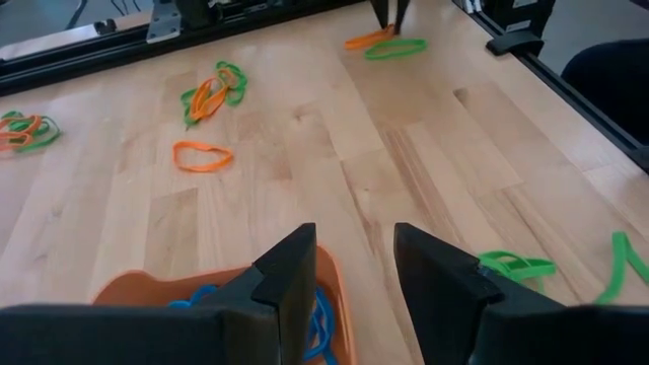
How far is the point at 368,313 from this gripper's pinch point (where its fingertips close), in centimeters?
13.8

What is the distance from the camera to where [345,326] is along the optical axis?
0.179 m

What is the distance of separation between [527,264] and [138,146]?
0.394 metres

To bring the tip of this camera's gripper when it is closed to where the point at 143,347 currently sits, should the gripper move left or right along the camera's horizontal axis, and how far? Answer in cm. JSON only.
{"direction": "left", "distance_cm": 3.0}

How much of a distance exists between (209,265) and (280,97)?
21.0 centimetres

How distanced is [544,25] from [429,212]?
1.772 feet

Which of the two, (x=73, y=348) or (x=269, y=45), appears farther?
(x=269, y=45)

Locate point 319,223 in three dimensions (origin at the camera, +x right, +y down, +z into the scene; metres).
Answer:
(-0.006, 0.032, 0.276)

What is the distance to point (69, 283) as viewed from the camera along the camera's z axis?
27.7 centimetres

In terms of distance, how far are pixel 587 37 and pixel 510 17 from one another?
1517 mm

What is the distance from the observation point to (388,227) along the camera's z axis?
26.5 cm

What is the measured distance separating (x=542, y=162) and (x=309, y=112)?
229 millimetres

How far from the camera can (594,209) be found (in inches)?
9.77

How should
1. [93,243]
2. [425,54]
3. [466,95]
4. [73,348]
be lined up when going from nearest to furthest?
[73,348], [93,243], [466,95], [425,54]

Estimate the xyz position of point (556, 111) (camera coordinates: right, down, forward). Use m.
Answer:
(0.220, -0.072, 0.313)

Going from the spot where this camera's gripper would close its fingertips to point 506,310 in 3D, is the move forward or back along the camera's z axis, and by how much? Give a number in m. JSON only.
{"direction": "back", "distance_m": 0.054}

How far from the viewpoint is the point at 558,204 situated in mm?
255

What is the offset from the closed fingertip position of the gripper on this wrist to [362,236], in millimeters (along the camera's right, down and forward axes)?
(18, 22, 154)

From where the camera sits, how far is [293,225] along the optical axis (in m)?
0.279

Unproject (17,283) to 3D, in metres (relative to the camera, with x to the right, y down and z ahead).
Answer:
(-0.270, 0.085, 0.284)

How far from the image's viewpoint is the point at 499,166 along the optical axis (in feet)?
0.932

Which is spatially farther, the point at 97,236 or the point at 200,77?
the point at 200,77

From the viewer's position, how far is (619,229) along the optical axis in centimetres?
23.7

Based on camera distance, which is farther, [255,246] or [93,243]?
[93,243]

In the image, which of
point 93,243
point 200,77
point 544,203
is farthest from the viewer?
point 200,77

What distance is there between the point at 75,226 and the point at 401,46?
1.349 feet

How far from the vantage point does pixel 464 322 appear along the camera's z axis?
64 millimetres
